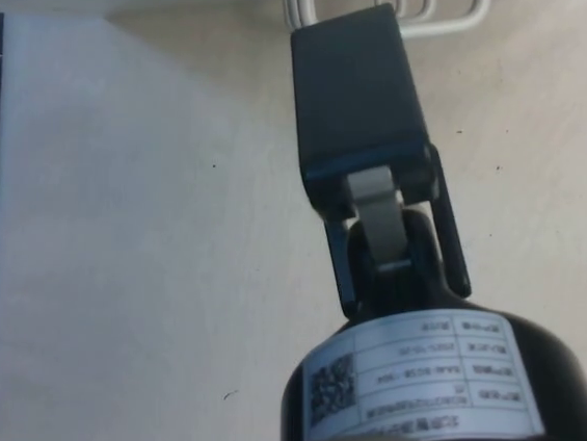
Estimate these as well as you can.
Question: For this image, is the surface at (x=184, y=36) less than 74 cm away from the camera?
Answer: Yes

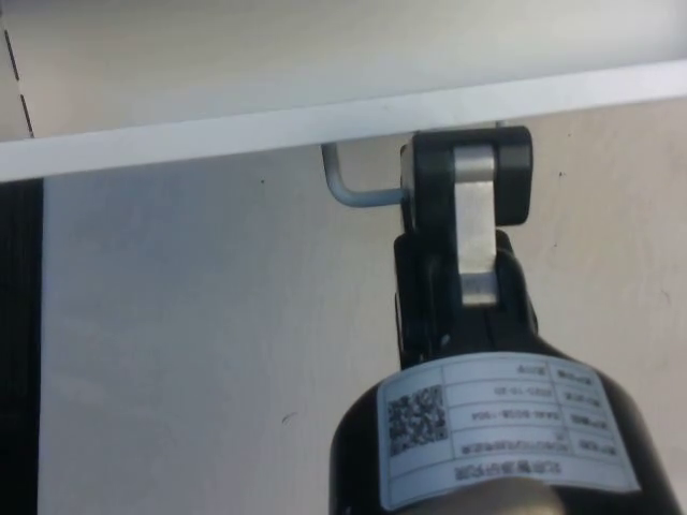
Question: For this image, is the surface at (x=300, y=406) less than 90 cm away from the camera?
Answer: Yes

